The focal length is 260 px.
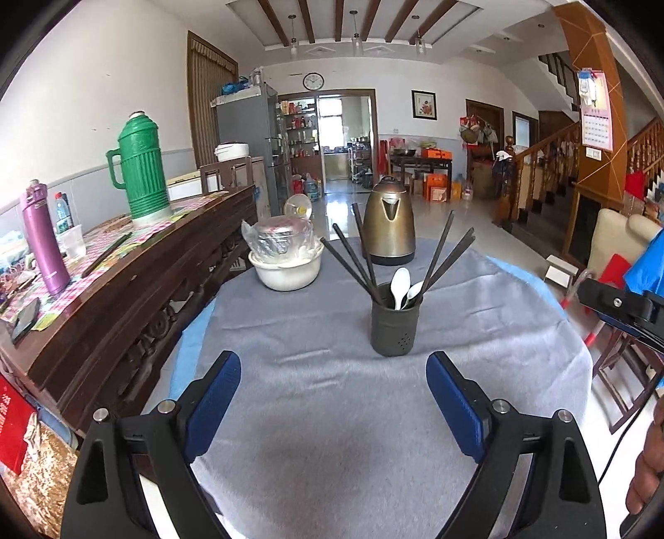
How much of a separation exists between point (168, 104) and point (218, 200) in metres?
1.858

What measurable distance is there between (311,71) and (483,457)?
197.62 inches

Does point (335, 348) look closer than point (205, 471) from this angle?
No

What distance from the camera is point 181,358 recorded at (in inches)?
15.98

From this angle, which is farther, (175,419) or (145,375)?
(145,375)

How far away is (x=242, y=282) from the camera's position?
645 millimetres

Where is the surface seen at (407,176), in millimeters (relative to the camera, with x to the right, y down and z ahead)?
(1340, -1902, 4064)

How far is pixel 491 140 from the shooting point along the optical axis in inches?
149.68

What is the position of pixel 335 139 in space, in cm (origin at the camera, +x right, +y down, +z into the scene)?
(8.5, -278.3, 431.6)

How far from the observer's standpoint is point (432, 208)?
3.427m

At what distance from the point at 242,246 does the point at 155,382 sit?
0.592 metres

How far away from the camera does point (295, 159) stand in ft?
13.644

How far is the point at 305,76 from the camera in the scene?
3365 mm

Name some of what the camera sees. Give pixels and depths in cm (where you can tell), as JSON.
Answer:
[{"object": "round counter", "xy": [498, 331], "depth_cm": 41.5}, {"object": "dark wooden sideboard", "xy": [124, 299], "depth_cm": 31.8}, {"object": "white basin", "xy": [286, 270], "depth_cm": 55.4}, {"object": "bronze kettle", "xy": [389, 226], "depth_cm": 63.1}, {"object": "purple flask", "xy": [43, 240]}, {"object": "green thermos", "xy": [140, 165], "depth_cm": 47.4}]

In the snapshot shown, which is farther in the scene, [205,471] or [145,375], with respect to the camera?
[145,375]

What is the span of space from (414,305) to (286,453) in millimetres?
275

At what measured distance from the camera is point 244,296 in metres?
0.591

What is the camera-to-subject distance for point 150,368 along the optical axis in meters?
0.365
